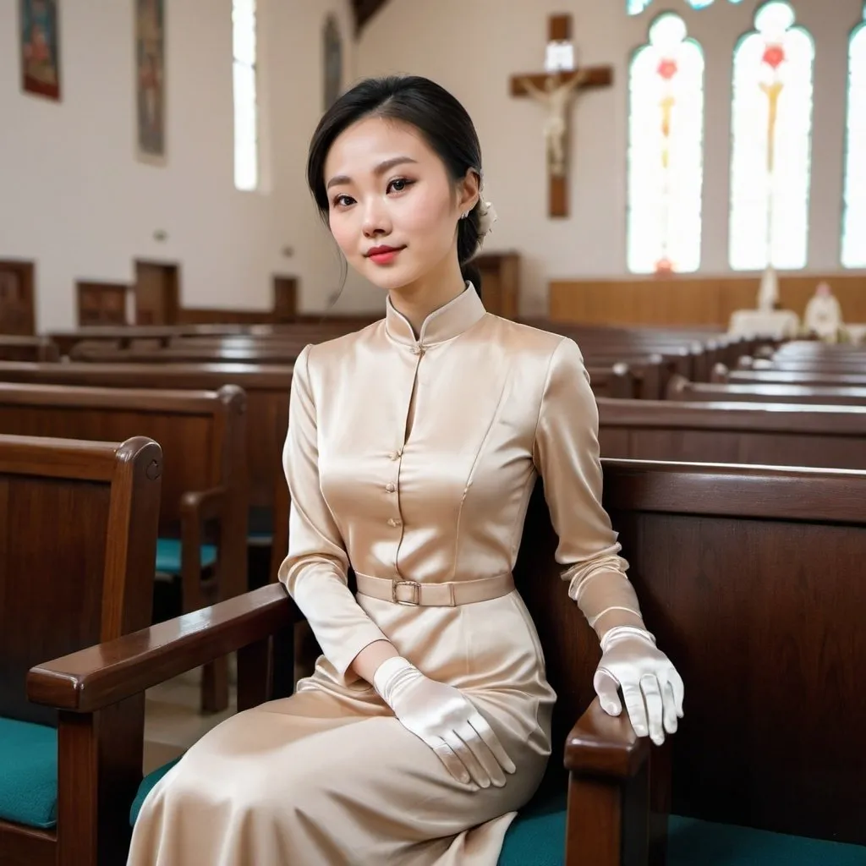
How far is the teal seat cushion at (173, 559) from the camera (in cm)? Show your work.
Opposite edges: (156, 556), (216, 559)
Physical span ≈ 15.7 cm
Apparent span = √((216 − 156)² + (559 − 556)²) = 60 px
Focal length ≈ 1050 px
Distance from the camera = focal length × physical span ÷ apparent span = 1050 × 15.7 ÷ 60 = 274.8 cm
